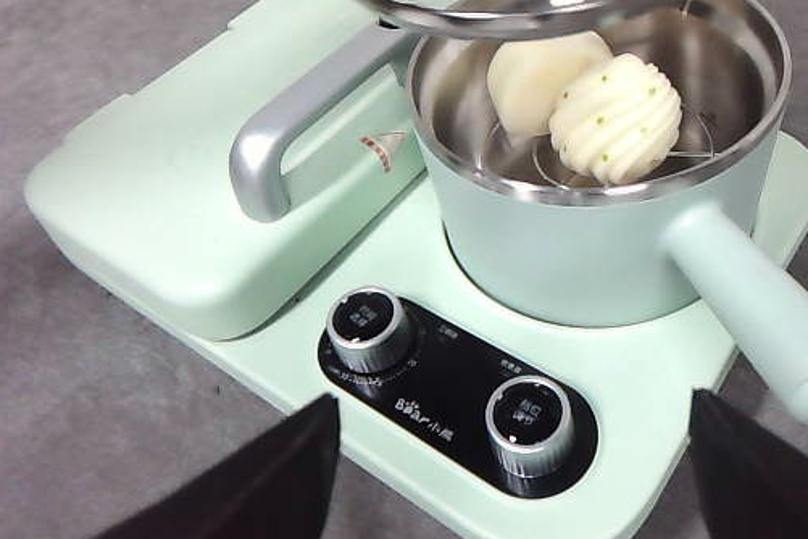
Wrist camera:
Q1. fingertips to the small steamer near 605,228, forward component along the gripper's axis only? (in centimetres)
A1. 14.8 cm

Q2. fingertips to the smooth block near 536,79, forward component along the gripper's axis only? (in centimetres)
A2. 22.8 cm

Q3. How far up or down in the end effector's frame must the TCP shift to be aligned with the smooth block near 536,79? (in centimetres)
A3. Up by 2.1 cm

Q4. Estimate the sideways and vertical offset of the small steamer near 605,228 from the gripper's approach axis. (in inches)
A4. Right by 1.4 in, then down by 0.8 in

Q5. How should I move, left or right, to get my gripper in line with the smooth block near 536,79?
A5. Right

